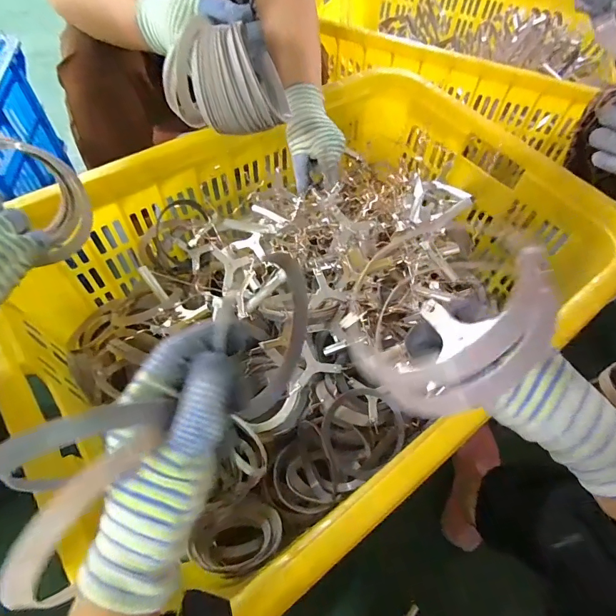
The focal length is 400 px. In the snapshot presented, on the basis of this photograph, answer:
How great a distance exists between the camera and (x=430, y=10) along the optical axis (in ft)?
4.103

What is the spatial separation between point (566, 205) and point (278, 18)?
22.53 inches

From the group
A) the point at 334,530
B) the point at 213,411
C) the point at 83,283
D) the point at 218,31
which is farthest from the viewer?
the point at 83,283

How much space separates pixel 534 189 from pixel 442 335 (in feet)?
1.858

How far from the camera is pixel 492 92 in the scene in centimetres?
89.9

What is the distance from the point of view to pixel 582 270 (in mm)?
660

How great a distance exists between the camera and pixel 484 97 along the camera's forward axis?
3.004 feet

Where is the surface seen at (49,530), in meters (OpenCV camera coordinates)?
(-0.116, 0.101, 0.185)

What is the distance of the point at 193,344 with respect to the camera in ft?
0.741

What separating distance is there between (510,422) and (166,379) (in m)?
0.207

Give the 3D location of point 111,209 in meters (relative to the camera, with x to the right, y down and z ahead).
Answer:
(-0.304, -0.152, 0.646)

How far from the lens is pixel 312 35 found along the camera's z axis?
682mm

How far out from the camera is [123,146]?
2.310 feet

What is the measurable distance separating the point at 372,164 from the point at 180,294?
0.498 metres

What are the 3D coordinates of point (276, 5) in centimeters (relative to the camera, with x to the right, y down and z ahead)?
(-5.0, -50.2, 68.6)

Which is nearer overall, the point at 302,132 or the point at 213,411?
the point at 213,411

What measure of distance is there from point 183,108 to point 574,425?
50.7 cm

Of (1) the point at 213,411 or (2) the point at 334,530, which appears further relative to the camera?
(2) the point at 334,530

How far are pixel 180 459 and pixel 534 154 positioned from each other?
2.383 feet

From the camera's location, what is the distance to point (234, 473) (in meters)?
0.641

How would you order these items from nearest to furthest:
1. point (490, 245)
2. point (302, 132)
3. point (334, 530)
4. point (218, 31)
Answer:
point (334, 530)
point (218, 31)
point (302, 132)
point (490, 245)

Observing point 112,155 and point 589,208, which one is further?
point 112,155

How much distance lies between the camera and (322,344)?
623 mm
